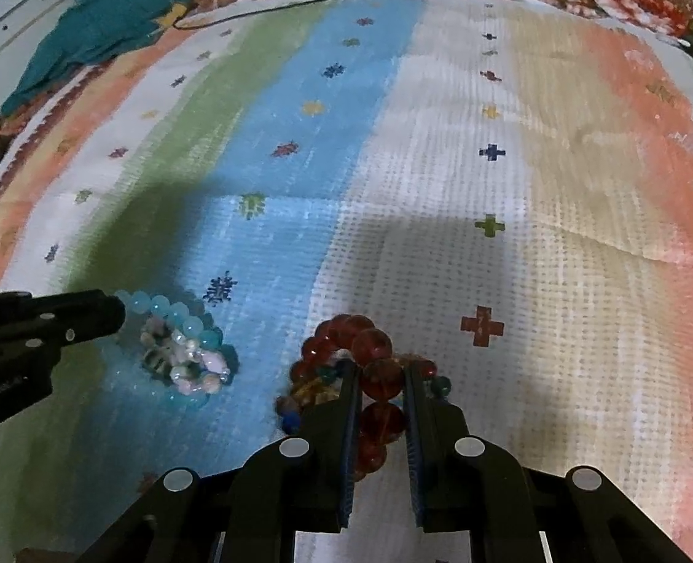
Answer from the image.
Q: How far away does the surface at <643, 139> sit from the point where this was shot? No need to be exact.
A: 213 millimetres
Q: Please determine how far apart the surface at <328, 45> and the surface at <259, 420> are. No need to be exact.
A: 354 millimetres
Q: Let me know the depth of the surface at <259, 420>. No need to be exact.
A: 163 millimetres
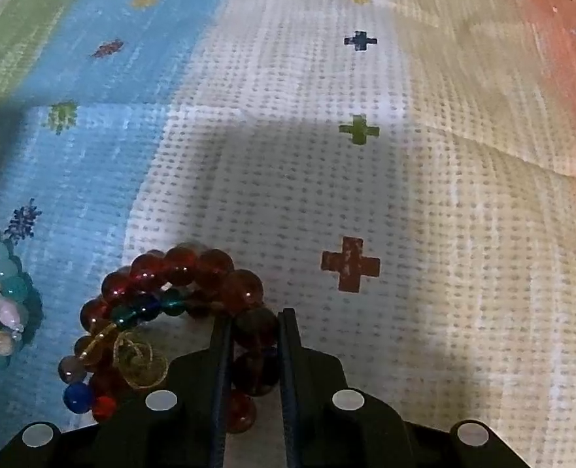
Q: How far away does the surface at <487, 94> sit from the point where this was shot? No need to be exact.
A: 174 millimetres
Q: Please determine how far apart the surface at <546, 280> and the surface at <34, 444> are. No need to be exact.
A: 166 millimetres
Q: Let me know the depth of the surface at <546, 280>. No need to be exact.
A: 132 millimetres
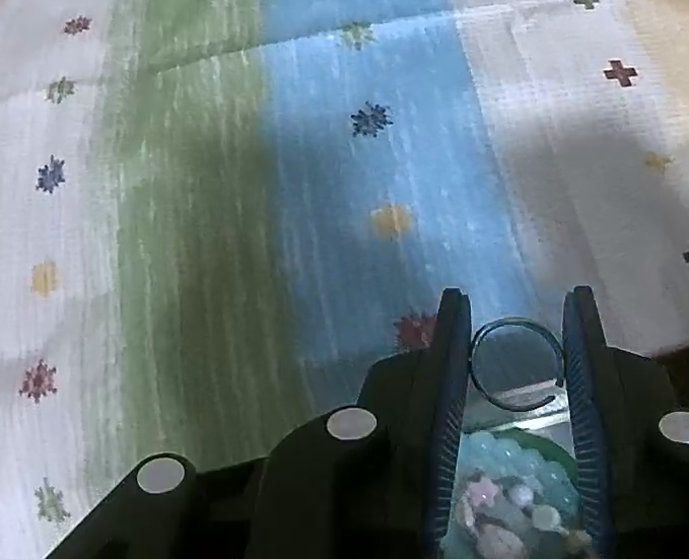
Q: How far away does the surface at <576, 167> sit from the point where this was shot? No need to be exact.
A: 293 millimetres
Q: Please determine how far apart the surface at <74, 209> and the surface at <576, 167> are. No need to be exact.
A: 266 millimetres
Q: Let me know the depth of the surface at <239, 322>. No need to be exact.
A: 284 millimetres
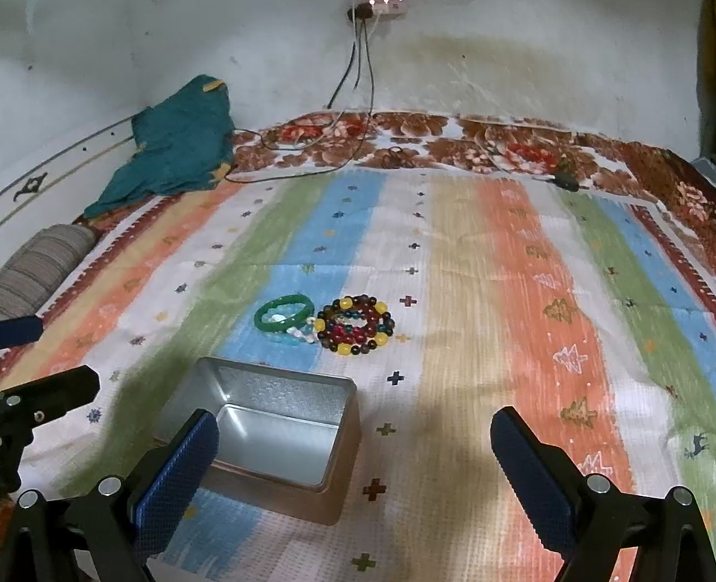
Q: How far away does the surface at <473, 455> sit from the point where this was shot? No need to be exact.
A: 244 millimetres
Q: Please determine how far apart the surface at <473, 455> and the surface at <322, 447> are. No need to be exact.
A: 124 millimetres
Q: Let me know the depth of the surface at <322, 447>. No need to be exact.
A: 263 millimetres
